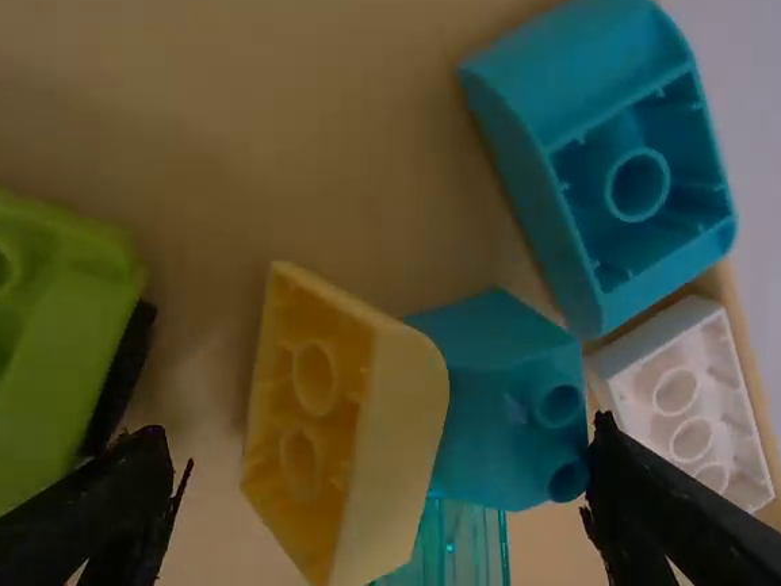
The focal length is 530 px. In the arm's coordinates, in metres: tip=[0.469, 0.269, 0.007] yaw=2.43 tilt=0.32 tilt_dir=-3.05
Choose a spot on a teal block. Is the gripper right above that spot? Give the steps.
Teal block: pixel (509, 402)
Going straight down, the gripper lands at: (374, 457)
Error right in the picture ≈ 0.021 m
Error up in the picture ≈ 0.012 m
Picture right, in the arm's axes = (cos(yaw), sin(yaw)) = (cos(2.43), sin(2.43)) = (-0.757, 0.653)
Picture up, in the arm's axes = (-sin(yaw), cos(yaw)) = (-0.653, -0.757)
Move = error right * picture right + error up * picture up = 0.021 * (-0.757, 0.653) + 0.012 * (-0.653, -0.757) = (-0.024, 0.005) m
Goal = tip + move = (0.469, 0.269) + (-0.024, 0.005) = (0.445, 0.274) m
Distance to move = sqrt((-0.024)^2 + 0.005^2) = 0.025 m
Lined up (within 0.02 m)? 0.025 >= 0.02, so no
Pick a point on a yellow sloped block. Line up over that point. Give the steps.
Yellow sloped block: pixel (347, 436)
Going straight down, the gripper lands at: (374, 457)
Error right in the picture ≈ -0.007 m
Error up in the picture ≈ 0.011 m
Picture right, in the arm's axes = (cos(yaw), sin(yaw)) = (cos(2.43), sin(2.43)) = (-0.757, 0.653)
Picture up, in the arm's axes = (-sin(yaw), cos(yaw)) = (-0.653, -0.757)
Move = error right * picture right + error up * picture up = -0.007 * (-0.757, 0.653) + 0.011 * (-0.653, -0.757) = (-0.002, -0.013) m
Goal = tip + move = (0.469, 0.269) + (-0.002, -0.013) = (0.467, 0.256) m
Distance to move = sqrt((-0.002)^2 + (-0.013)^2) = 0.013 m
Already lined up (within 0.02 m)? 0.013 < 0.02, so yes
